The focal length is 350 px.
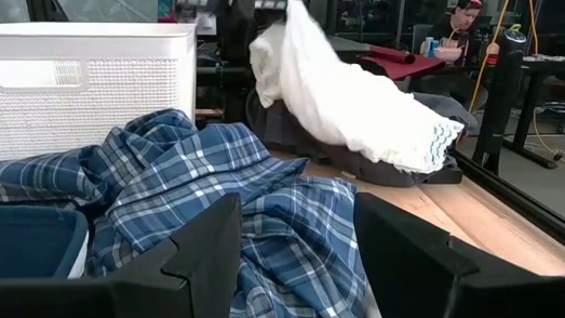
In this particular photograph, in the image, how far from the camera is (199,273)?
6.0 centimetres

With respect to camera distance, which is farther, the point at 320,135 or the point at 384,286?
the point at 320,135

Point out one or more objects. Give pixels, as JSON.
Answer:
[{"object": "plaid shirt", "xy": [231, 189]}]

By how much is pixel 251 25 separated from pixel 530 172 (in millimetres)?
3130

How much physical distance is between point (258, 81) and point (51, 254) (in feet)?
1.423

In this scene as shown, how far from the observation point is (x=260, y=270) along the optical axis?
0.249 meters

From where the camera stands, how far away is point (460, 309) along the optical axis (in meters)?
0.059

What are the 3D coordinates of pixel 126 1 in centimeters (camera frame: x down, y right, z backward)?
(-101.2, -100.3, -216.2)

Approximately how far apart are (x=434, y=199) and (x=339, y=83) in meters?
0.209

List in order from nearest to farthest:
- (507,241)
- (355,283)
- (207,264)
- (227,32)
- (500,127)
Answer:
(207,264) → (355,283) → (507,241) → (227,32) → (500,127)

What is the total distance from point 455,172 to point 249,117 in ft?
1.242

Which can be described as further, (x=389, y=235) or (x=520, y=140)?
(x=520, y=140)

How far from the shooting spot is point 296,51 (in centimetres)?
51.3

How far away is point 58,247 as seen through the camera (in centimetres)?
23.5

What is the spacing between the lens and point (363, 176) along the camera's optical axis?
530 millimetres

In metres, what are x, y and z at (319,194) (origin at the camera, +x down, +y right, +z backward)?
(0.031, 0.032, -0.315)

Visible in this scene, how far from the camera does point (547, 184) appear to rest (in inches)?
105.49

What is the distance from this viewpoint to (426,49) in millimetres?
3106
